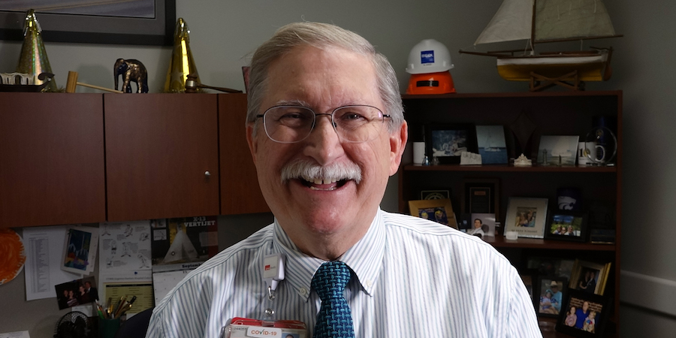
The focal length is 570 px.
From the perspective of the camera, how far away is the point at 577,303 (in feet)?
7.79

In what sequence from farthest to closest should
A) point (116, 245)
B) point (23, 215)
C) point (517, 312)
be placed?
point (116, 245), point (23, 215), point (517, 312)

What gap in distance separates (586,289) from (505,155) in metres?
0.69

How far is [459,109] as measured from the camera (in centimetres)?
283

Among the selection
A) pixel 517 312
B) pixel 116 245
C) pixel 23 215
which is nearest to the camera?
pixel 517 312

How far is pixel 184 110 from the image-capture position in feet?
7.45

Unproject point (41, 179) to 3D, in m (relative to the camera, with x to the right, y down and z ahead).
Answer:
(-1.11, 0.04, 2.12)

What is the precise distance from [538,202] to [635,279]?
1.72 ft

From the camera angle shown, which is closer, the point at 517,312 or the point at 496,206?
the point at 517,312

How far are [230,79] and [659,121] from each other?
188cm

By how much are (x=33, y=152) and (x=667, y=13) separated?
2.56m

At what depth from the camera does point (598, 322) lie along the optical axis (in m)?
2.29

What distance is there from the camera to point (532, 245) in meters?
2.46

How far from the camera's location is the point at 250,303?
1008 millimetres

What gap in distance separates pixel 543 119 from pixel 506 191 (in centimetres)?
39

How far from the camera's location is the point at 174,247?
2639 millimetres

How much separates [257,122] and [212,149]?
1.37 meters

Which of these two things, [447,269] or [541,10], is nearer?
[447,269]

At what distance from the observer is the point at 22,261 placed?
2.43 meters

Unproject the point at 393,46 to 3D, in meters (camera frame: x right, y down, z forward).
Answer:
(0.28, -0.61, 2.83)

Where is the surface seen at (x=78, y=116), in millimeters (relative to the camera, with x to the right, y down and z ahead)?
(-984, -198, 2146)

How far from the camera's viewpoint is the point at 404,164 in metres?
2.60

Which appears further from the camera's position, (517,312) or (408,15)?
(408,15)
